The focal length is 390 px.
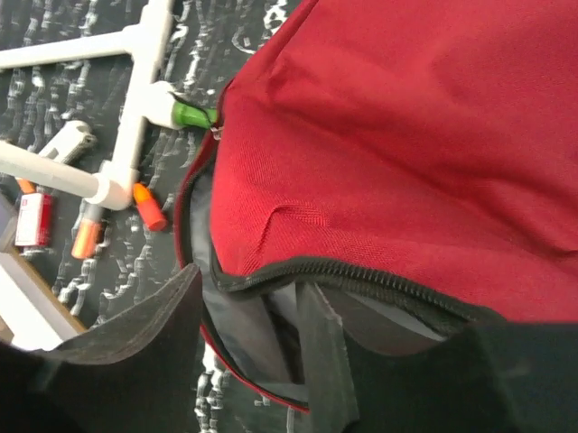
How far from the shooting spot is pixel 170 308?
0.094 metres

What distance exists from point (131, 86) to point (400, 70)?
304 mm

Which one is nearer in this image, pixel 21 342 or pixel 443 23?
pixel 443 23

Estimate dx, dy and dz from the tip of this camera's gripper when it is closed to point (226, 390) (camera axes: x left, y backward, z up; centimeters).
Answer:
(4.2, -20.0, -13.7)

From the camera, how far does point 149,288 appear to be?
1.320 ft

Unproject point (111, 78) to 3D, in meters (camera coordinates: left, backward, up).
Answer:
(0.231, -0.489, 0.180)

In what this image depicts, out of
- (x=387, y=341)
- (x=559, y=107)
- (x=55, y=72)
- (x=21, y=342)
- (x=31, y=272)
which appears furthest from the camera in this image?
(x=55, y=72)

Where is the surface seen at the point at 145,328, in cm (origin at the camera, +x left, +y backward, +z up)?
(3.1, -8.1, -2.4)

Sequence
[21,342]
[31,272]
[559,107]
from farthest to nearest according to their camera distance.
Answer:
[31,272]
[21,342]
[559,107]

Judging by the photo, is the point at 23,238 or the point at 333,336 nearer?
the point at 333,336

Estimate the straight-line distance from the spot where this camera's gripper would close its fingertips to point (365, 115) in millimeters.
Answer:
180

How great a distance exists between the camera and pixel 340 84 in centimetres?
29.1

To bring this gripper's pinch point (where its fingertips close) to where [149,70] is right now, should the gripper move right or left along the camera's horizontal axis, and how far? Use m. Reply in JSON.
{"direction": "left", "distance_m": 0.145}

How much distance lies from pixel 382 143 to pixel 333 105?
1.79 inches

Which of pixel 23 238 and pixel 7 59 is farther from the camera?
pixel 7 59

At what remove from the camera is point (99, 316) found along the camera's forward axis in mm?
420

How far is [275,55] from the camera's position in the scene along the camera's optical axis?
1.025 feet

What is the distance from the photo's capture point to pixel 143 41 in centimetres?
43.6

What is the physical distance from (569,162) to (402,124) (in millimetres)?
99

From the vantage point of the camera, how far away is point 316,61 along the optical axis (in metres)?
0.301

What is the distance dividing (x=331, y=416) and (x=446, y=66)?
0.251m

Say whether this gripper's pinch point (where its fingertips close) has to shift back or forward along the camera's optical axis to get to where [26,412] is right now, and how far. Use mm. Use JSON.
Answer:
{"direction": "back", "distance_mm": 113}

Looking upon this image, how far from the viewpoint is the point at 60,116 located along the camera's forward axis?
0.515 m

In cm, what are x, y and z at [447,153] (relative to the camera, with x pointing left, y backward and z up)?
(-10.6, -27.3, 4.2)

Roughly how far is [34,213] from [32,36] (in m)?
0.312

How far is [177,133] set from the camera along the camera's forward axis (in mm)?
429

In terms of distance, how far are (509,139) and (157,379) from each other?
0.258 metres
